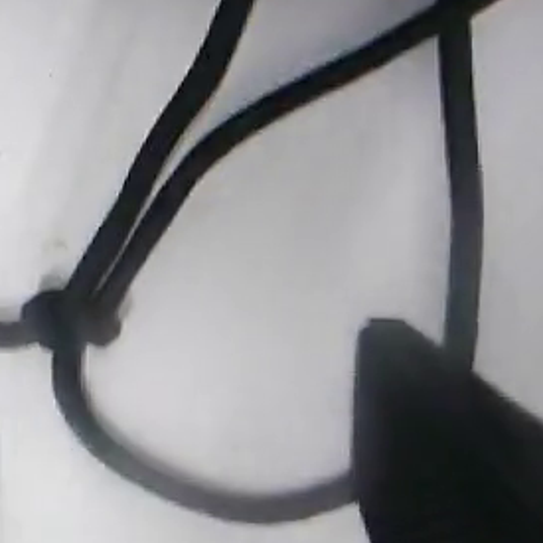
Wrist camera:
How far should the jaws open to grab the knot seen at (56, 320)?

1.4 centimeters

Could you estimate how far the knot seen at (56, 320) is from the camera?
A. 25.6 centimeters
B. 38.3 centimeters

A

